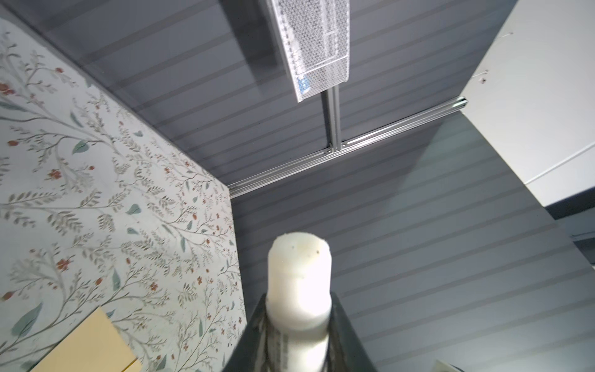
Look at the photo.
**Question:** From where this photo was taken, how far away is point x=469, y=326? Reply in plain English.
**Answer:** The estimated depth of point x=469, y=326 from the camera is 54 cm.

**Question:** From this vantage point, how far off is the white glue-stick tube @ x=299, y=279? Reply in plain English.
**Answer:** The distance between the lens and the white glue-stick tube @ x=299, y=279 is 7 cm.

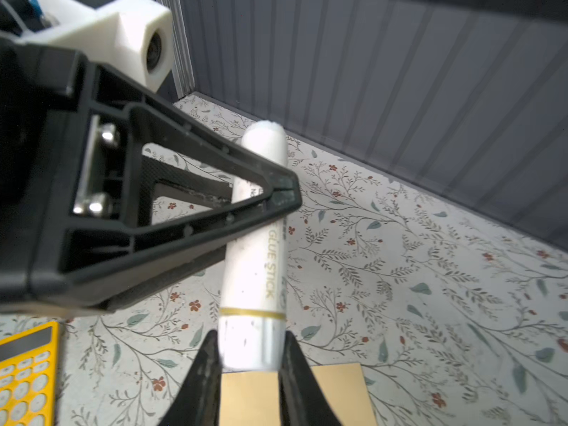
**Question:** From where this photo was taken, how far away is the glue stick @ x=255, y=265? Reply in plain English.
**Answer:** The estimated depth of the glue stick @ x=255, y=265 from the camera is 8 cm.

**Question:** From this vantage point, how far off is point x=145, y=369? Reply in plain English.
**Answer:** The distance between the lens and point x=145, y=369 is 29 cm.

